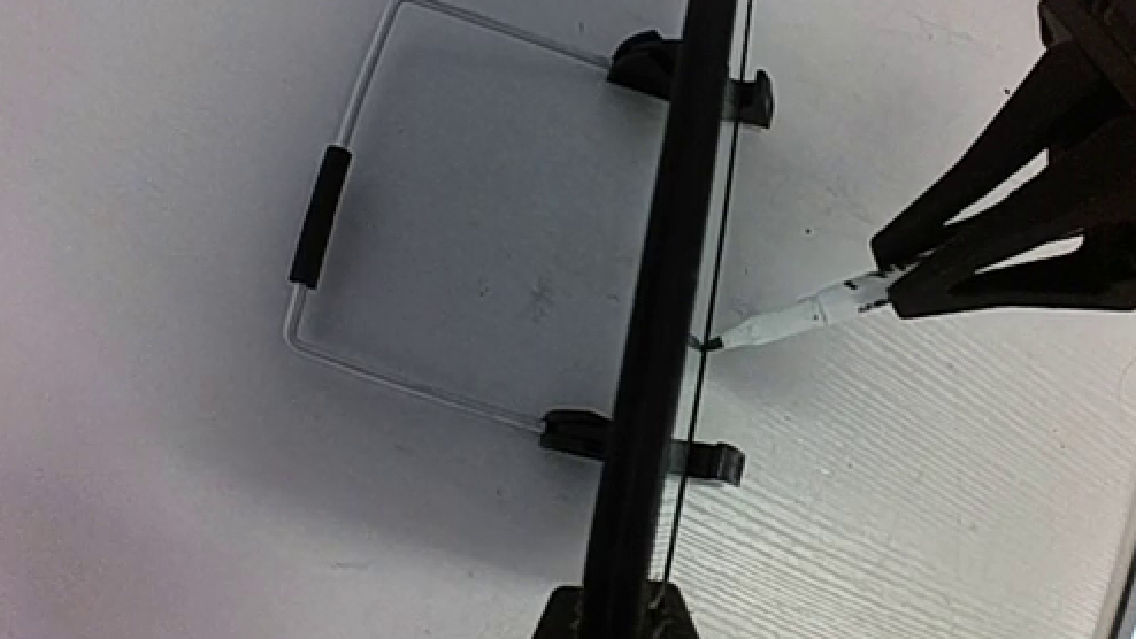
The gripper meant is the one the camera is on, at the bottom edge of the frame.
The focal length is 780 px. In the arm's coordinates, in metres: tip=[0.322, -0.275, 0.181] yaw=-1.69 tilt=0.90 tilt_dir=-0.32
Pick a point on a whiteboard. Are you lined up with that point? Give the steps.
Whiteboard: pixel (688, 180)
Spot straight below the gripper: (501, 570)
Offset right in the picture ≈ -0.002 m
Offset up in the picture ≈ 0.043 m
Picture right, in the arm's axes = (cos(yaw), sin(yaw)) = (cos(-1.69), sin(-1.69)) = (-0.119, -0.993)
Picture up, in the arm's axes = (-sin(yaw), cos(yaw)) = (0.993, -0.119)
Move = offset right · picture right + offset up · picture up = -0.002 · (-0.119, -0.993) + 0.043 · (0.993, -0.119) = (0.043, -0.003) m
New position = tip + move = (0.322, -0.275) + (0.043, -0.003) = (0.365, -0.278) m
Distance to move = √(0.043² + (-0.003)²) = 0.043 m
Lined up (within 0.02 m)? 0.043 ≥ 0.02, so no
